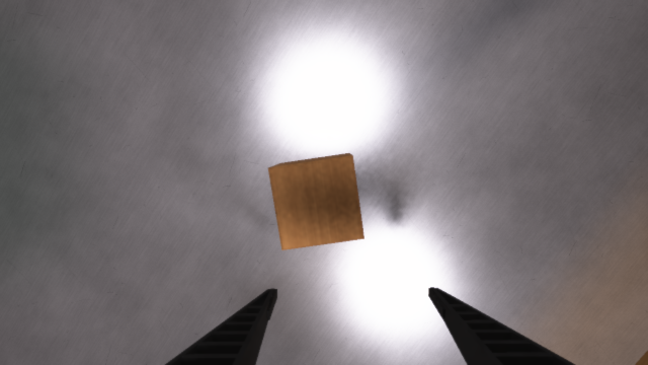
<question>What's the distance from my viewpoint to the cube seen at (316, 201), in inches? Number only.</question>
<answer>6.8</answer>
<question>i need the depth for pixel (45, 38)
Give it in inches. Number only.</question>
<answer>8.3</answer>
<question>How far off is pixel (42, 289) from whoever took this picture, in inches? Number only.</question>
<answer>9.1</answer>
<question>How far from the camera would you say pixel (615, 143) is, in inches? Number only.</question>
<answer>8.3</answer>
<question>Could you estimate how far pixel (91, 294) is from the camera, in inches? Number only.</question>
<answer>9.1</answer>
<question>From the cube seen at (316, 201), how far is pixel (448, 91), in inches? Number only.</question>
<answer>4.4</answer>
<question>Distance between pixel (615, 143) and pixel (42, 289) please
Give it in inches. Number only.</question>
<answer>15.4</answer>
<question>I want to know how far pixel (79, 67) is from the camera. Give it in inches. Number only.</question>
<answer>8.4</answer>
